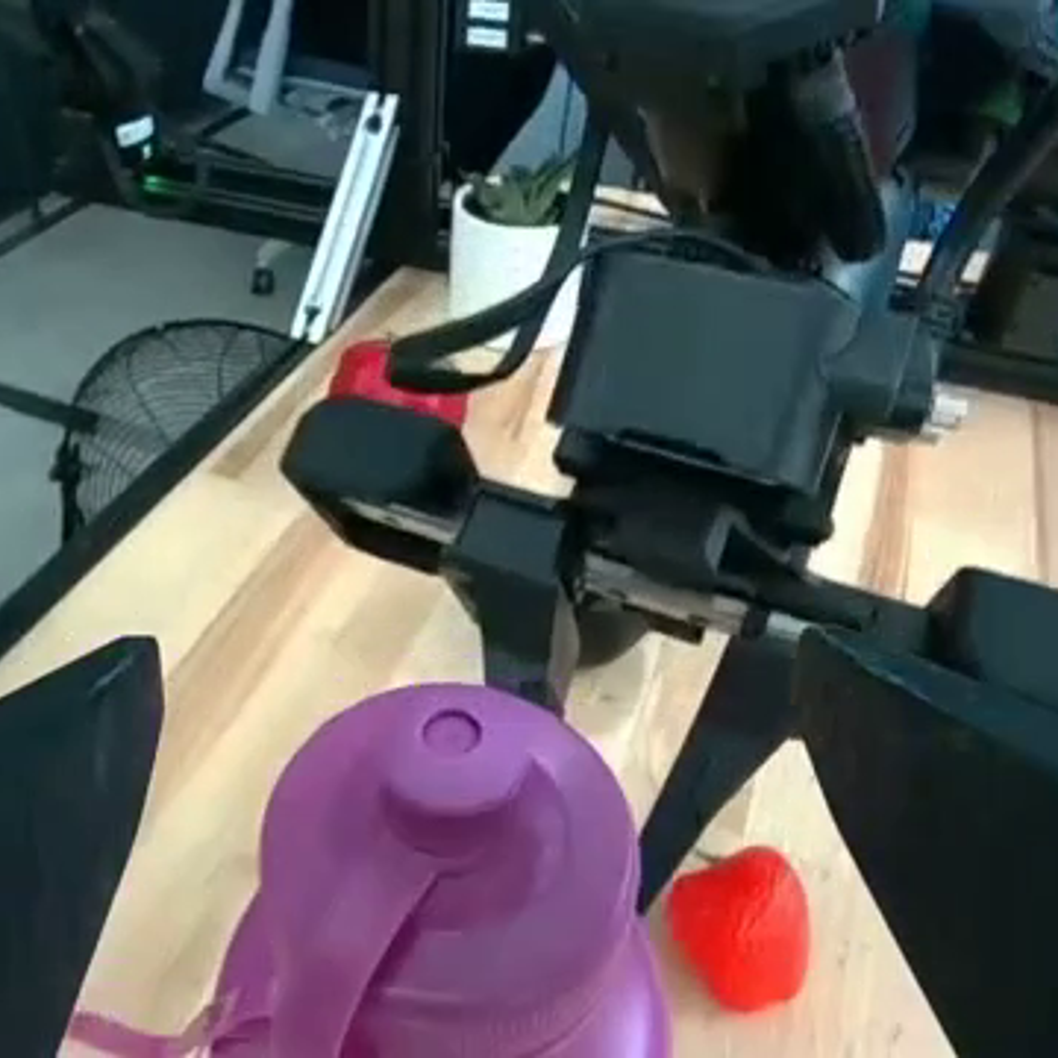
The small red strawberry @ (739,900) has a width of 36 mm.
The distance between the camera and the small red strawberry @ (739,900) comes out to 263 mm.
